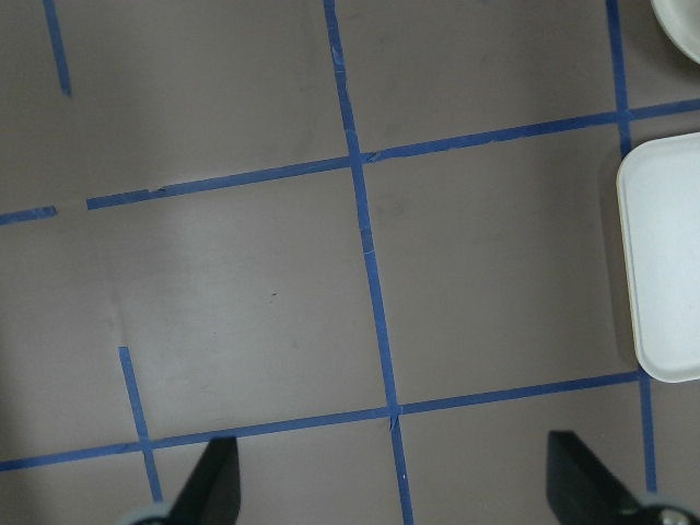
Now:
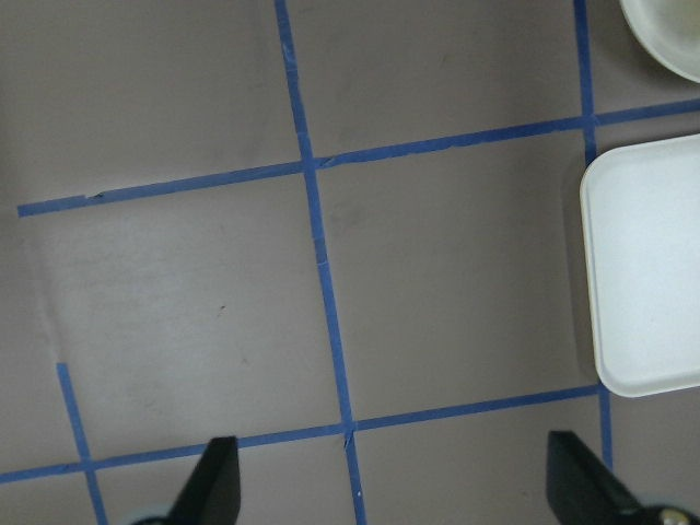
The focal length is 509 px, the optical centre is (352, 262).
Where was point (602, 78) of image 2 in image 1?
[635, 74]
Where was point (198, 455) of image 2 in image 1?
[249, 437]
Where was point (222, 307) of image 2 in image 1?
[274, 295]
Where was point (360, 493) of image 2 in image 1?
[405, 476]
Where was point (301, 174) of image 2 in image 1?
[348, 168]
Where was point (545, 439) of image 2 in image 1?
[584, 425]
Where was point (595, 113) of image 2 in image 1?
[629, 108]
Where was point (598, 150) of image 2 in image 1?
[633, 143]
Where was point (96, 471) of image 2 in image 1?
[153, 451]
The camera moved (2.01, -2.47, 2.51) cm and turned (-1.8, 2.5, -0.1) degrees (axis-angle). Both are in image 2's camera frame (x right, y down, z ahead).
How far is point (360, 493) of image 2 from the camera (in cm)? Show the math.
Same point in image 1: (405, 476)
Lens distortion: small
Corrected for the turn = (405, 476) rotated by (1.8, -2.5, 0.1) degrees = (382, 457)
Disparity in y = 457 − 493 = -36 px
Pixels from centre = 457 − 262 = 195 px
Depth = (focal length × move down − pixels from centre × move ahead) ÷ disparity = (509 × (-2.47) − 195 × 2.51) ÷ (-36) = (-1257.23 − 489.45) ÷ (-36) = -1746.68 ÷ (-36) = 48.5 cm
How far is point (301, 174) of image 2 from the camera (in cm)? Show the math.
Same point in image 1: (348, 168)
Lens distortion: small
Corrected for the turn = (348, 168) rotated by (1.8, -2.5, 0.1) degrees = (326, 151)
Disparity in x = 326 − 301 = 25 px
Pixels from centre = 326 − 352 = -26 px
Depth = (focal length × move right − pixels from centre × move ahead) ÷ disparity = (509 × 2.01 − (-26) × 2.51) ÷ 25 = (1023.09 − (-65.26)) ÷ 25 = 1088.35 ÷ 25 = 43.5 cm
